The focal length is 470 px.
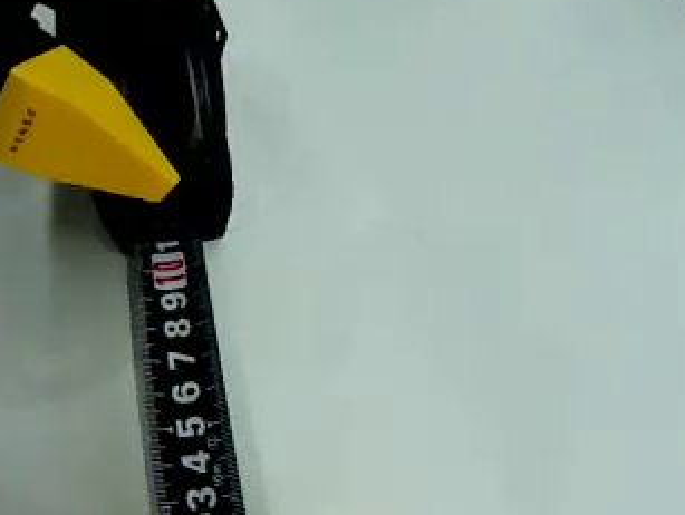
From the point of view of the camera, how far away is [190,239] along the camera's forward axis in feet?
0.46

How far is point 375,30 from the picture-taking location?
0.25 metres

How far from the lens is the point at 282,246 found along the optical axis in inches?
6.43

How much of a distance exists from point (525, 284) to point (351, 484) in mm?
101

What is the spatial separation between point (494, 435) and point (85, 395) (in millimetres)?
133

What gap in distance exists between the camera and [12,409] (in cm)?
11.7

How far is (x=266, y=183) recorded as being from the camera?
0.578ft

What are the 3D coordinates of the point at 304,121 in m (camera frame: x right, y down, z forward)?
(-0.014, -0.058, 0.197)

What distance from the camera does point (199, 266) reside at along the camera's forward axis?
135mm

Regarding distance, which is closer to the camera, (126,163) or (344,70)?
(126,163)

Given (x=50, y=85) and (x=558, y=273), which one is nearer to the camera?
(x=50, y=85)

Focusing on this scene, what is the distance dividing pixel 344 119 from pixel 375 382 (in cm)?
11.4

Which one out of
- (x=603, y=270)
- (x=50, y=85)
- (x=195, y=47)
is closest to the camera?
(x=50, y=85)

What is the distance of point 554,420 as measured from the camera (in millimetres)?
151

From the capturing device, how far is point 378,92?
0.707ft

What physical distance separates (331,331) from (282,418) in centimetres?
3.2

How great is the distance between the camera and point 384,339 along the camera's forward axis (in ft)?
0.50

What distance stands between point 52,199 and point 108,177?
79 millimetres

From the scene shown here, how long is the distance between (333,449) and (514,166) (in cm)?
15.1

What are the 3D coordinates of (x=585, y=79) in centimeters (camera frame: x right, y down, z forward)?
(17.1, -12.4, 27.6)

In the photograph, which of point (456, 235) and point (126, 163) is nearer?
point (126, 163)

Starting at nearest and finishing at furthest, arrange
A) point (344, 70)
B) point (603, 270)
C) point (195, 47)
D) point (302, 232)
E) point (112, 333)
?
point (195, 47) < point (112, 333) < point (302, 232) < point (603, 270) < point (344, 70)

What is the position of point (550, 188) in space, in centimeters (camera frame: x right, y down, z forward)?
(9.9, -3.5, 20.7)
